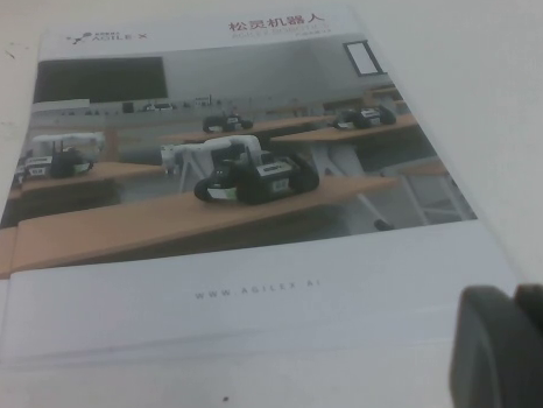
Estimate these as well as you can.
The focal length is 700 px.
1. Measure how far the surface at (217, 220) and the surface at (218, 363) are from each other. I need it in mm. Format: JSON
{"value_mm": 80}
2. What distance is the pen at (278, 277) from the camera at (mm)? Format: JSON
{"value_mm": null}
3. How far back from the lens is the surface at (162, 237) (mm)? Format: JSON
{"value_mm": 321}
